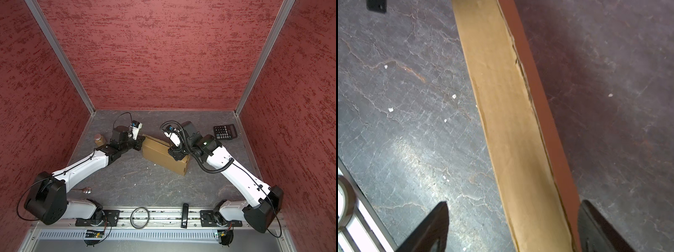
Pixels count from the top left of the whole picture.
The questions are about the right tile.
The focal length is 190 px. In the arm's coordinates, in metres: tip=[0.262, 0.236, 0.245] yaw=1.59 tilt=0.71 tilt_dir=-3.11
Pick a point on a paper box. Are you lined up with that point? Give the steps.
Paper box: pixel (500, 105)
Spot straight below the gripper: (509, 187)
Error right in the image ≈ -0.008 m
Error up in the image ≈ 0.070 m
Image right, in the arm's axes = (cos(yaw), sin(yaw)) = (cos(1.59), sin(1.59)) = (-0.019, 1.000)
Image up, in the arm's axes = (-sin(yaw), cos(yaw)) = (-1.000, -0.019)
Move = error right × image right + error up × image up = -0.008 × (-0.019, 1.000) + 0.070 × (-1.000, -0.019) = (-0.070, -0.009) m
New position = tip + move = (0.262, 0.236) + (-0.070, -0.009) = (0.192, 0.227) m
Length of the move = √((-0.070)² + (-0.009)²) = 0.071 m
Lined up (within 0.02 m)? 0.071 ≥ 0.02, so no
